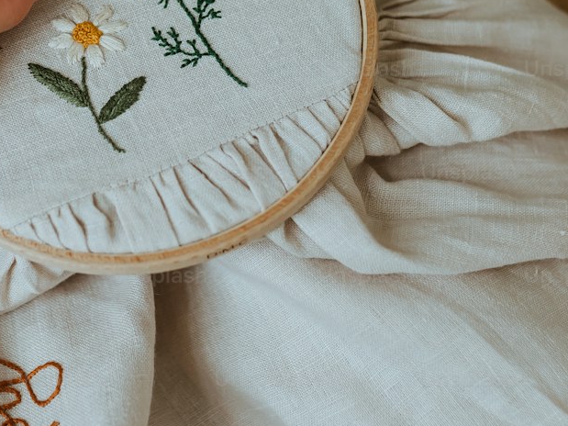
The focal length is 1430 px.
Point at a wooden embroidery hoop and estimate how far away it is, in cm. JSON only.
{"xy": [224, 236], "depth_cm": 51.2}
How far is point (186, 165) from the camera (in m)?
0.52
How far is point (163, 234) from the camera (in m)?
0.51
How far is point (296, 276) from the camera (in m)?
0.54
